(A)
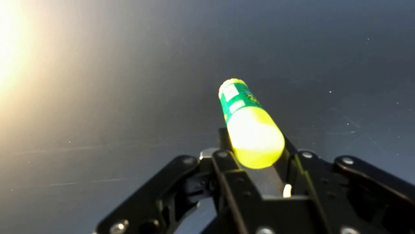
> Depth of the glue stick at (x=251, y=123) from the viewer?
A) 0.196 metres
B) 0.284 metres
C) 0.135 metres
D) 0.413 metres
C
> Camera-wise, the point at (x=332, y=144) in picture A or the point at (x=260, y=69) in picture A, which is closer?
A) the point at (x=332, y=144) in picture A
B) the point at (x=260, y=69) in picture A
B
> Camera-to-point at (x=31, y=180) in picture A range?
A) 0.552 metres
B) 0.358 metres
B
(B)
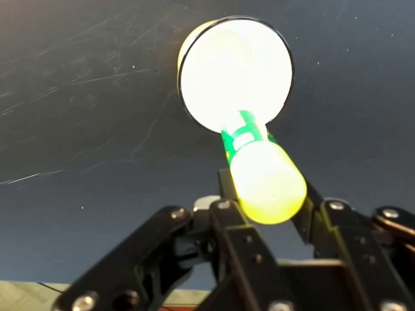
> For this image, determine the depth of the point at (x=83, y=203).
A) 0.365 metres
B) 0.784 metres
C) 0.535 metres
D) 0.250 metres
A
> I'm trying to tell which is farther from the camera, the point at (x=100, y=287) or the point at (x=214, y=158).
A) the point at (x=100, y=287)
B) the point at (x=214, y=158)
B
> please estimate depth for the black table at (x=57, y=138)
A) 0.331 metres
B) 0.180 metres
A
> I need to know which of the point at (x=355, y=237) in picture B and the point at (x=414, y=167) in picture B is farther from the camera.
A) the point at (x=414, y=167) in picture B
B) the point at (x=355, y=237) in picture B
A
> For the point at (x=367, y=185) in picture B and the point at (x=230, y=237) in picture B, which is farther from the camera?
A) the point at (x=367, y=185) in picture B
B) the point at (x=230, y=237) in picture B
A
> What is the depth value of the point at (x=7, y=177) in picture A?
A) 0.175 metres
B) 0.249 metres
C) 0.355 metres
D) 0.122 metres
C
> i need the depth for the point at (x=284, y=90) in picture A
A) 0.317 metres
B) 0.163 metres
A
